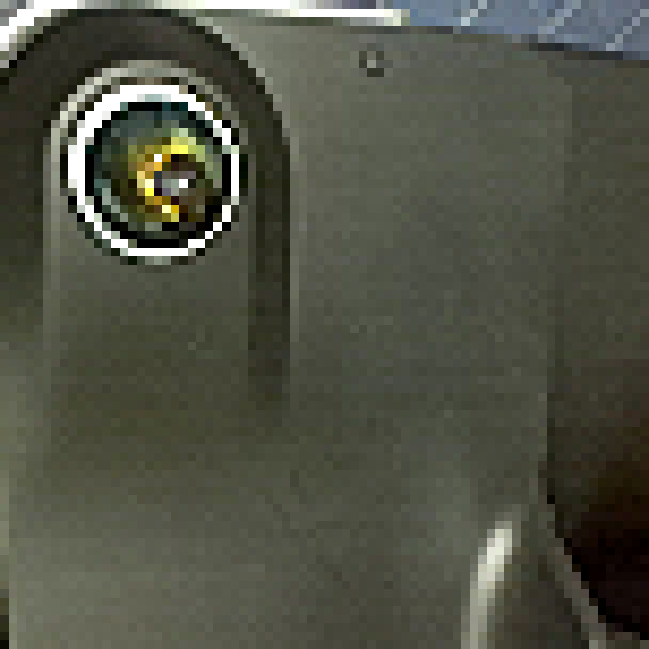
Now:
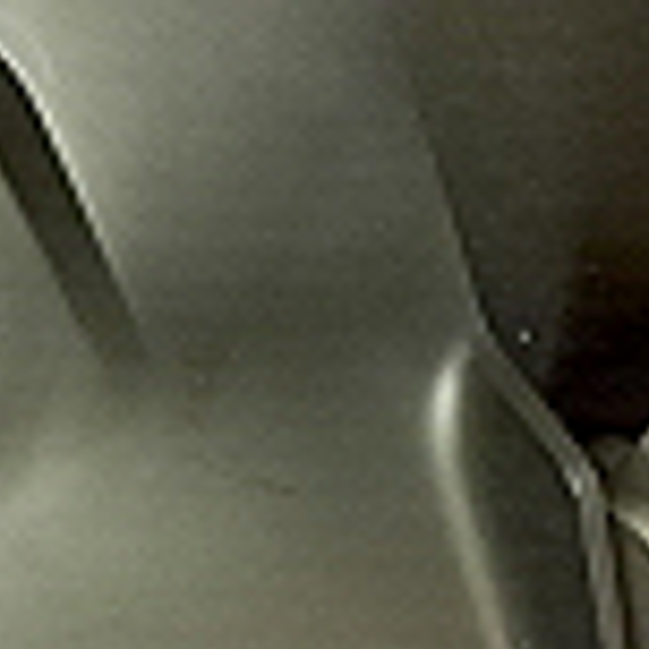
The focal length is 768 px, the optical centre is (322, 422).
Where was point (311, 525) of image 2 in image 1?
[349, 617]
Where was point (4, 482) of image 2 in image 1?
[121, 477]
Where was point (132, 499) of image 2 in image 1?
[218, 535]
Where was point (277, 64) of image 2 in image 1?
[472, 226]
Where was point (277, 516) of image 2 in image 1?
[326, 598]
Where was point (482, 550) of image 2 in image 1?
out of view
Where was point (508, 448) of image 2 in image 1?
[536, 605]
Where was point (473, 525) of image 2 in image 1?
out of view
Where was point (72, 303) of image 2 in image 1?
[250, 344]
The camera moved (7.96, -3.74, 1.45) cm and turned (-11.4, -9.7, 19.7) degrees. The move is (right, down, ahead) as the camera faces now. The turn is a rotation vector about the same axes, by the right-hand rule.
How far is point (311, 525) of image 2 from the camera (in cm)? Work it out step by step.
Match in image 1: (349, 617)
Lens distortion: small
Corrected for the turn = (349, 617) rotated by (11.4, 9.7, -19.7) degrees = (515, 423)
Shift in x = 515 - 311 = 204 px
Pixels from centre = 515 - 322 = 193 px
Depth = (focal length * move right - pixels from centre * move ahead) / shift = (768 * 7.96 - 193 * 1.45) / 204 = (6113.28 - 279.85) / 204 = 5833.43 / 204 = 28.6 cm
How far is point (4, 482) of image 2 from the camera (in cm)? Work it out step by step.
Match in image 1: (121, 477)
Lens distortion: small
Corrected for the turn = (121, 477) rotated by (11.4, 9.7, -19.7) degrees = (257, 368)
Shift in x = 257 - 4 = 253 px
Pixels from centre = 257 - 322 = -65 px
Depth = (focal length * move right - pixels from centre * move ahead) / shift = (768 * 7.96 - (-65) * 1.45) / 253 = (6113.28 - (-94.25)) / 253 = 6207.53 / 253 = 24.5 cm
